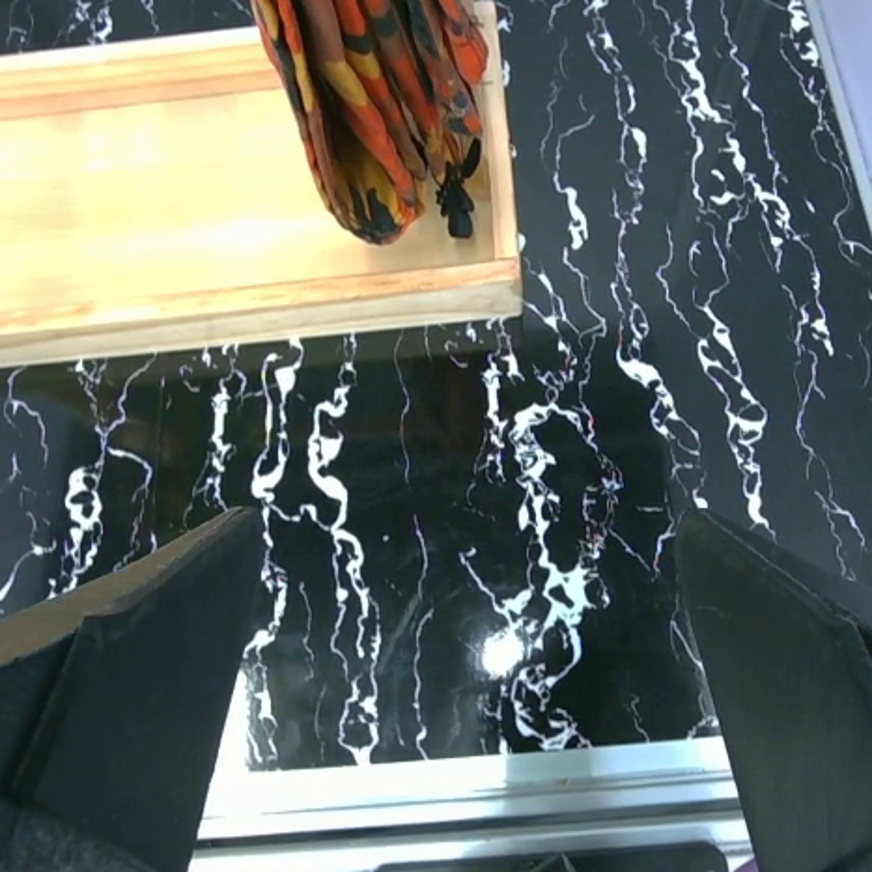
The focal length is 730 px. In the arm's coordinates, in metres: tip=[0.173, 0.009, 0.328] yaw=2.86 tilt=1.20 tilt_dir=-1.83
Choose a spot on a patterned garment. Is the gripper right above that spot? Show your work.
Patterned garment: pixel (379, 55)
Spot straight below the gripper: (515, 631)
Gap right in the image ~ -0.045 m
Gap up in the image ~ 0.226 m
Image right, in the arm's axes = (cos(yaw), sin(yaw)) = (cos(2.86), sin(2.86)) = (-0.961, 0.278)
Image up, in the arm's axes = (-sin(yaw), cos(yaw)) = (-0.278, -0.961)
Move = gap right * image right + gap up * image up = -0.045 * (-0.961, 0.278) + 0.226 * (-0.278, -0.961) = (-0.020, -0.230) m
Target = tip + move = (0.173, 0.009) + (-0.020, -0.230) = (0.153, -0.221) m
Distance to move = sqrt((-0.020)**2 + (-0.230)**2) = 0.231 m
Lined up (within 0.02 m)? 0.231 >= 0.02, so no
